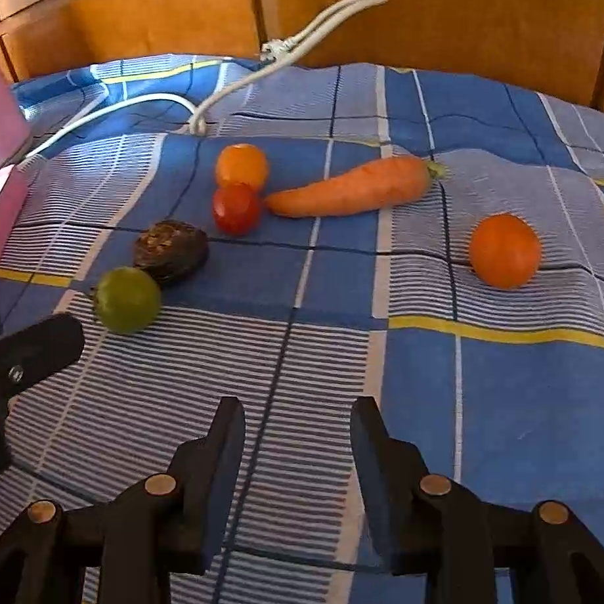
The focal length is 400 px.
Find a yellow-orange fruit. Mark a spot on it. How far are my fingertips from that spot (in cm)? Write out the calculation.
Where the fingertips would meet: at (300, 410), depth ≈ 12.9 cm
Yellow-orange fruit: at (241, 165), depth ≈ 23.6 cm
Ahead = object depth − fingertip depth = 23.6 − 12.9 = 10.7 cm
Right of the fingertips ≈ -3.5 cm
Down from the fingertips ≈ -11.8 cm
Distance = √(ahead² + right² + down²) = √(10.7² + (-3.5)² + (-11.8)²) = 16.3 cm
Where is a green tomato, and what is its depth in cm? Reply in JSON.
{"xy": [127, 300], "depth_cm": 17.3}
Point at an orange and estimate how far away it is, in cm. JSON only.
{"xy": [504, 251], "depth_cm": 17.5}
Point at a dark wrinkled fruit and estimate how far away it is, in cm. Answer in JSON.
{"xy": [171, 251], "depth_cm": 19.6}
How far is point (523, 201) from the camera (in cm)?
22.7
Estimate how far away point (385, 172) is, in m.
0.220
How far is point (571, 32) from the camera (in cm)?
28.0
